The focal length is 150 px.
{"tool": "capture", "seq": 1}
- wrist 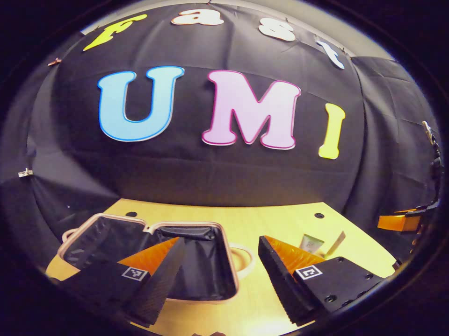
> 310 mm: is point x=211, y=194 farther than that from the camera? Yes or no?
Yes.
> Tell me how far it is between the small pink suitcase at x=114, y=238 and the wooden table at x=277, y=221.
My estimate is 603 mm.
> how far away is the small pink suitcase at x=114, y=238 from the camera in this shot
That's 302 mm.
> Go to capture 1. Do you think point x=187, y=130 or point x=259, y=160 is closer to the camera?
That's point x=187, y=130.
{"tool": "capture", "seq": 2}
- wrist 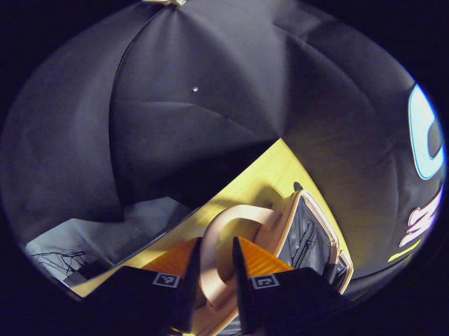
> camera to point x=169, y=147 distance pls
357 mm or so.
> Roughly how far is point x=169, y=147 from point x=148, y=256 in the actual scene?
I get 298 mm.
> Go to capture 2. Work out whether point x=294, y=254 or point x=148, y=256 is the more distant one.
Point x=294, y=254 is further.
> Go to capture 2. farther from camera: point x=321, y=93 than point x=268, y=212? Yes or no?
Yes.
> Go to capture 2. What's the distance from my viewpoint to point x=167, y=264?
About 70 mm from the camera.
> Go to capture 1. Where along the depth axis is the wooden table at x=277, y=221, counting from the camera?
559 mm or so.
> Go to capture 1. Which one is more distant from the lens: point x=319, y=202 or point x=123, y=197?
Point x=319, y=202 is deeper.
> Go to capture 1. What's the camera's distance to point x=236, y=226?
Its depth is about 526 mm.
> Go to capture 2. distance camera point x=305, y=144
I'd say 359 mm.
